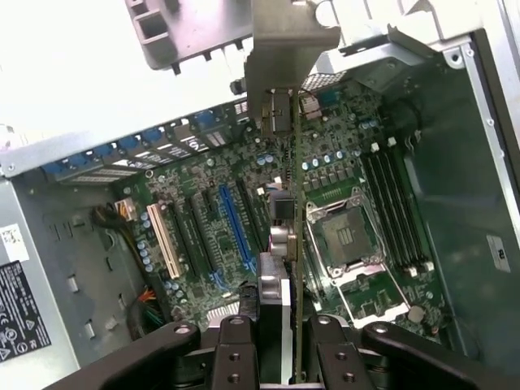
the gpu at 298,244 depth (cm): 12
est. distance the processor socket at 346,235 to the gpu at 298,244 (cm): 26
3D distance between the point at 480,38 and the point at 498,156 (cm): 8
closer: the processor socket at 346,235 or the point at 346,29: point at 346,29
Euclidean distance the point at 144,322 to the point at 176,374 (cm): 25
the point at 263,333 distance from viewpoint (cm): 11
depth of the point at 498,156 (cm): 22
direct distance the point at 346,29–the point at 49,182 (cm): 26
